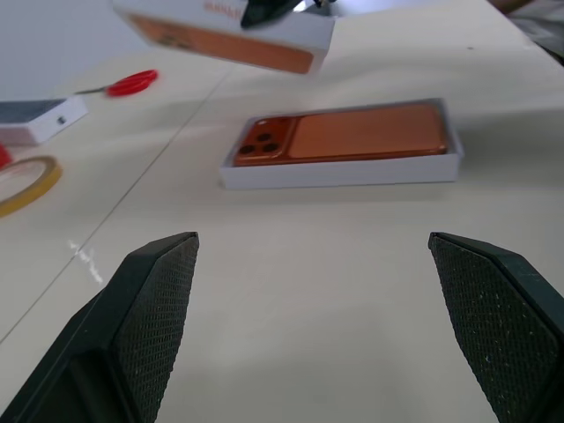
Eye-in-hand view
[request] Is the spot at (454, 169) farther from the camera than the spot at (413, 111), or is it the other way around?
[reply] The spot at (413, 111).
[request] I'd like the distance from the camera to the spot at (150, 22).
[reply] ~284 mm.
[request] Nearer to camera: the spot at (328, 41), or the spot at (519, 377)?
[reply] The spot at (519, 377).
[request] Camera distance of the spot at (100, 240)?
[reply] ~264 mm.
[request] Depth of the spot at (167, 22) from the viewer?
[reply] ~276 mm.
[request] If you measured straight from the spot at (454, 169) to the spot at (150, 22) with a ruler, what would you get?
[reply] ~263 mm.
